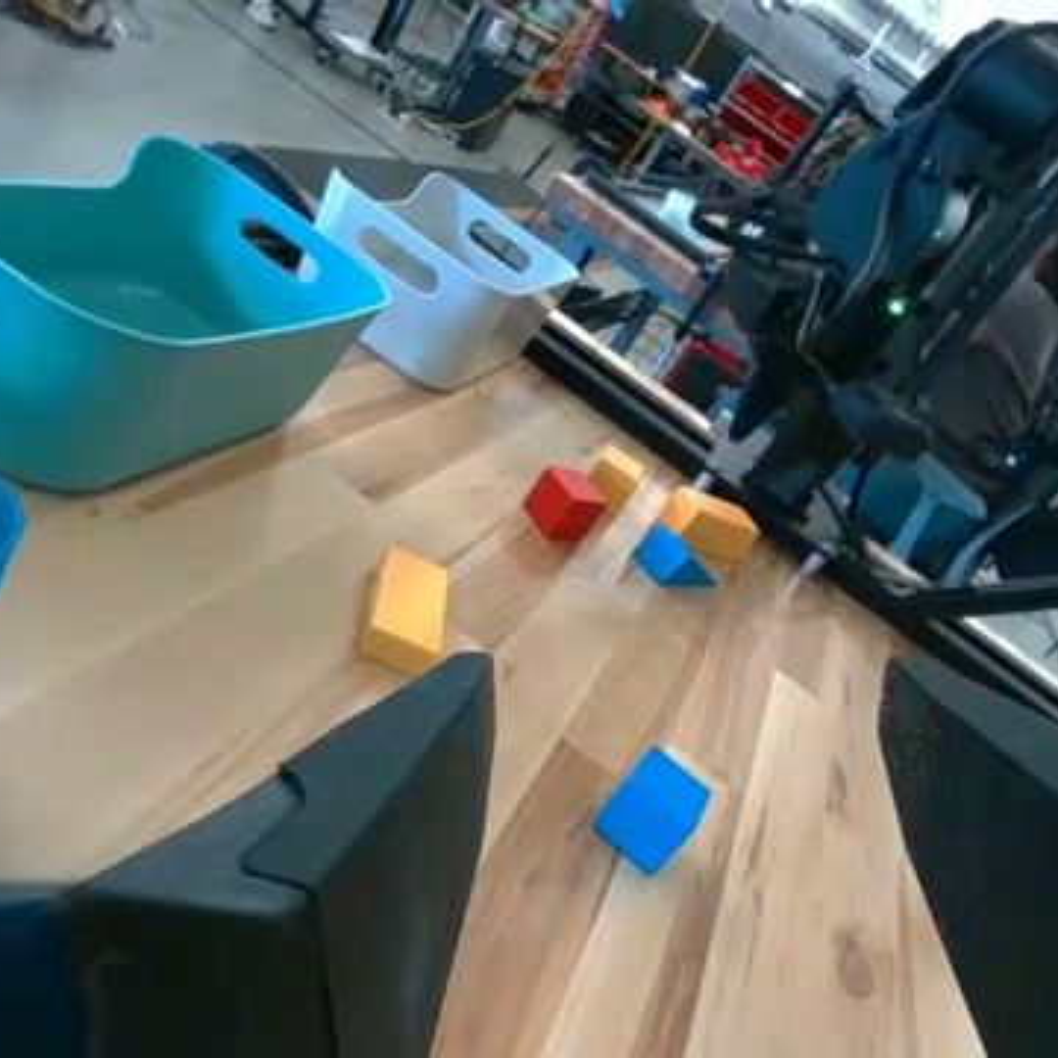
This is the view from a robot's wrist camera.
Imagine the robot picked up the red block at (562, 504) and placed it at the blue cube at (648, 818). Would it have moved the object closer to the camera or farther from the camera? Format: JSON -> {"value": "closer"}
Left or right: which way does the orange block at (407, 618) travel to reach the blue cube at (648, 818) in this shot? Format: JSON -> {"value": "right"}
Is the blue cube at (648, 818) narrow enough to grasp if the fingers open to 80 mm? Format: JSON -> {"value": true}
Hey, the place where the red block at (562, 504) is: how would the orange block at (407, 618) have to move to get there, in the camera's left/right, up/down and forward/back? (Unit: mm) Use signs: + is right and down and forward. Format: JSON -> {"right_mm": 53, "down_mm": -51, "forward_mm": 154}
